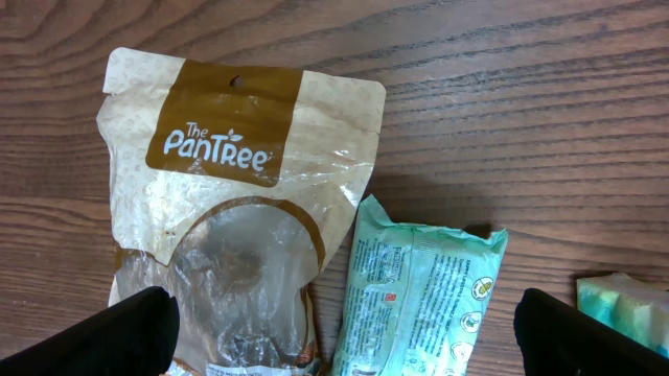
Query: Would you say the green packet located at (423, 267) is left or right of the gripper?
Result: Aligning the TCP with the green packet located at (423, 267) requires a shift to the right.
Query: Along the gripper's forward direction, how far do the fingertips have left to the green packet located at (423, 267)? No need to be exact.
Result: The forward offset of the green packet located at (423, 267) from the gripper's fingertips along the tool axis is 0.06 meters.
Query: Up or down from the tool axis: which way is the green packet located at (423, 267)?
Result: For pointing at the green packet located at (423, 267), the required vertical shift in the end effector's frame is down.
